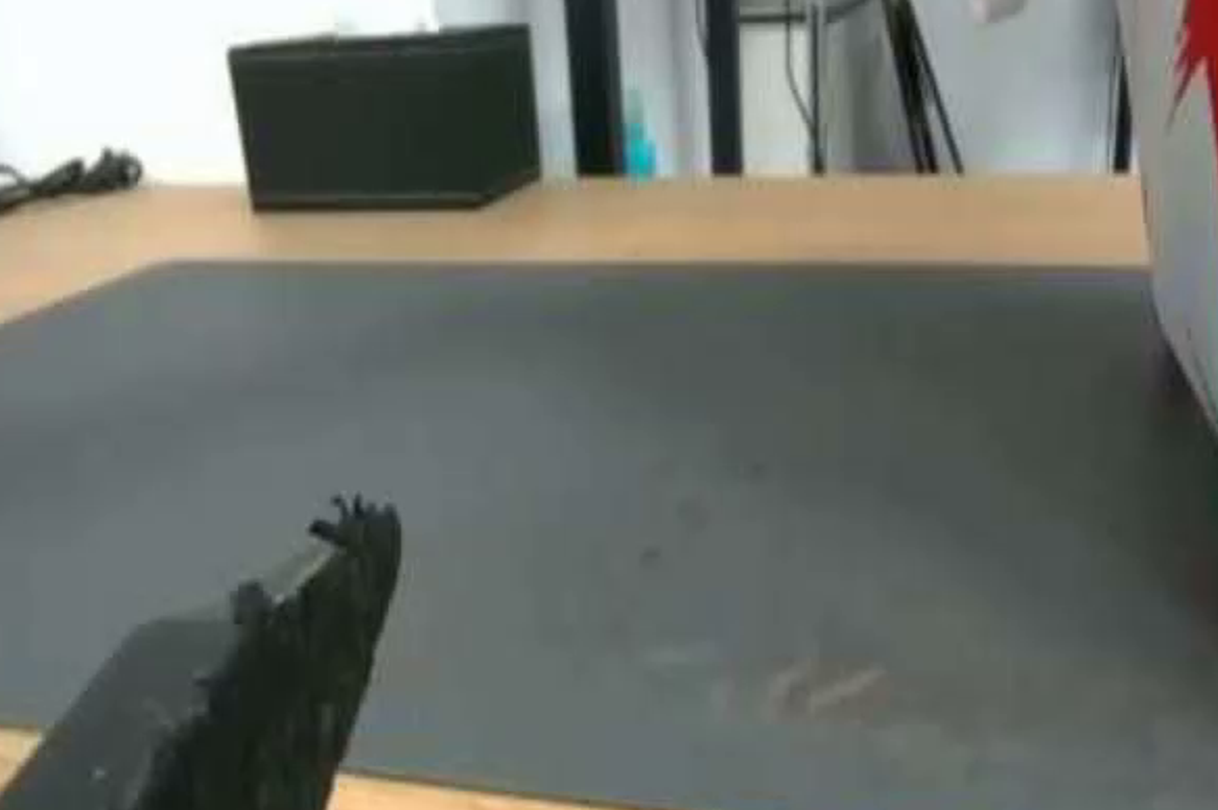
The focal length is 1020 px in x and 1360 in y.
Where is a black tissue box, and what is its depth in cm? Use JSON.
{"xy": [395, 120], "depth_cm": 76.3}
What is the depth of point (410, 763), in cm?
25.0
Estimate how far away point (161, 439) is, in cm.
42.3
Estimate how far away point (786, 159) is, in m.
1.89
